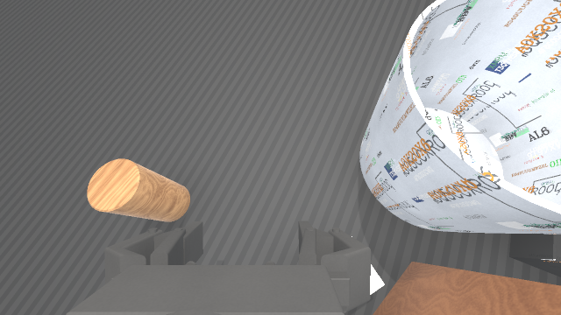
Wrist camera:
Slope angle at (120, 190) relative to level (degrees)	0 deg
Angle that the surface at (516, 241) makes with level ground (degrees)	90 deg
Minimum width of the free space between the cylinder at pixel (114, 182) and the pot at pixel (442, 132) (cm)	17 cm
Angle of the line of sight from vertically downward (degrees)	23 deg
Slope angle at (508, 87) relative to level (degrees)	87 deg
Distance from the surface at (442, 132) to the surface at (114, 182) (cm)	20 cm
